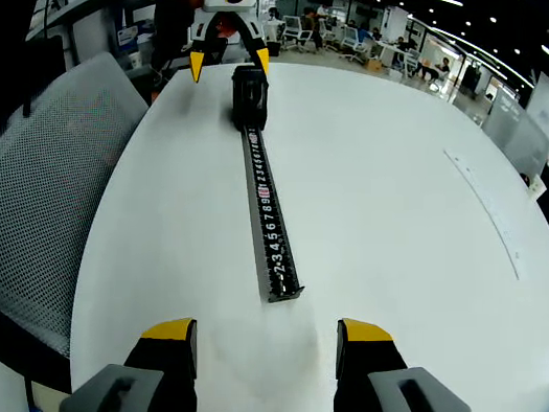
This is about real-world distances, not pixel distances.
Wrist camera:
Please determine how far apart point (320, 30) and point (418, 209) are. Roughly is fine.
483 cm
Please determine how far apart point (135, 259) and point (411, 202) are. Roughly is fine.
31 cm
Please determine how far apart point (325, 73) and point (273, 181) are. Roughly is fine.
48 cm
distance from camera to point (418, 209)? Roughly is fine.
24 cm
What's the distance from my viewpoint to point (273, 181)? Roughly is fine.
22 cm
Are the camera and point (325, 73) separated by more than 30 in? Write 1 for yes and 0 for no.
0
